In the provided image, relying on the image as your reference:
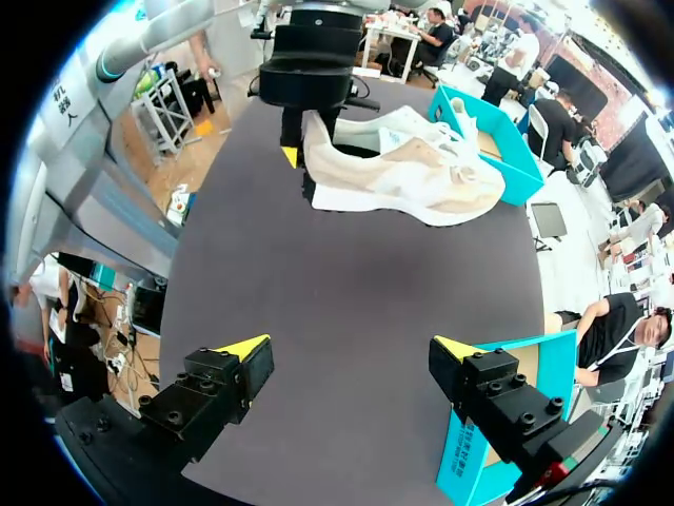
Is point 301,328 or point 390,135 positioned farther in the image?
point 301,328

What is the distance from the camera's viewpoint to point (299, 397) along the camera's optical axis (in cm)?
34.3

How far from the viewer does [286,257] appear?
427mm

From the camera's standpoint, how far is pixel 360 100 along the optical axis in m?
0.180

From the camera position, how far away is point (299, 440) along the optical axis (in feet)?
1.023

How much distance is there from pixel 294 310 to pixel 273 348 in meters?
0.084

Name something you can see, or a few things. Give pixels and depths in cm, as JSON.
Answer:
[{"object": "teal box", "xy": [498, 137], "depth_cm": 62.6}]

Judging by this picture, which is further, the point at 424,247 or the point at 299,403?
the point at 424,247

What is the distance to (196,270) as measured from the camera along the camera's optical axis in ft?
1.292

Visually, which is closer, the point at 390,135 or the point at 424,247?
the point at 390,135

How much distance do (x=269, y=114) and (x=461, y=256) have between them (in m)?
0.708

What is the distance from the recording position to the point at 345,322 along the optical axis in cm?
40.0

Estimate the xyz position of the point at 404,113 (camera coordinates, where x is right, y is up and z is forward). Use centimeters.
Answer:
(6.3, 17.6, 22.0)

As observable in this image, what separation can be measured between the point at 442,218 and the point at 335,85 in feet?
0.681

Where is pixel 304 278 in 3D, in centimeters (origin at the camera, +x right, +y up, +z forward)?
(-9.1, -3.7, 41.8)

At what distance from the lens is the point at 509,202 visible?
0.550 meters

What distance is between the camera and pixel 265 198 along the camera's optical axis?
0.466m

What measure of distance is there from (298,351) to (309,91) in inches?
15.24
